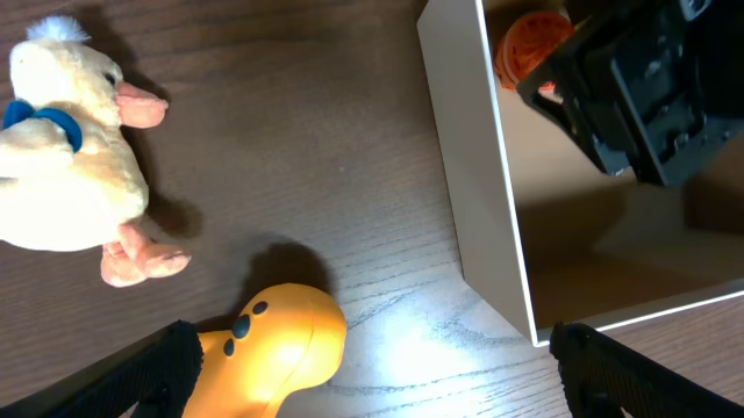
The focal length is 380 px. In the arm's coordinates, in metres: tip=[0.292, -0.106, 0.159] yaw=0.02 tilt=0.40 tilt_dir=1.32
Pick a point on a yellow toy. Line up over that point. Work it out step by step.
Yellow toy: pixel (272, 358)
Where the gripper would land: (346, 240)
Gap right in the image ≈ -0.043 m
Gap up in the image ≈ -0.054 m
Image right, in the arm's axes = (cos(yaw), sin(yaw)) = (cos(0.02), sin(0.02)) = (1.000, 0.020)
Image up, in the arm's axes = (-sin(yaw), cos(yaw)) = (-0.020, 1.000)
Move = gap right × image right + gap up × image up = -0.043 × (1.000, 0.020) + (-0.054) × (-0.020, 1.000) = (-0.042, -0.055) m
Target = tip + move = (0.292, -0.106) + (-0.042, -0.055) = (0.250, -0.161) m
Length of the move = √((-0.042)² + (-0.055)²) = 0.069 m
Lined up to begin with (within 0.02 m)? 0.069 ≥ 0.02, so no
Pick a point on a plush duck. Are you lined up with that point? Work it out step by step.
Plush duck: pixel (73, 187)
Where the gripper would land: (346, 240)
Gap right in the image ≈ -0.141 m
Gap up in the image ≈ 0.038 m
Image right, in the arm's axes = (cos(yaw), sin(yaw)) = (cos(0.02), sin(0.02)) = (1.000, 0.020)
Image up, in the arm's axes = (-sin(yaw), cos(yaw)) = (-0.020, 1.000)
Move = gap right × image right + gap up × image up = -0.141 × (1.000, 0.020) + 0.038 × (-0.020, 1.000) = (-0.142, 0.035) m
Target = tip + move = (0.292, -0.106) + (-0.142, 0.035) = (0.150, -0.071) m
Length of the move = √((-0.142)² + 0.035²) = 0.146 m
Lined up (within 0.02 m)? 0.146 ≥ 0.02, so no
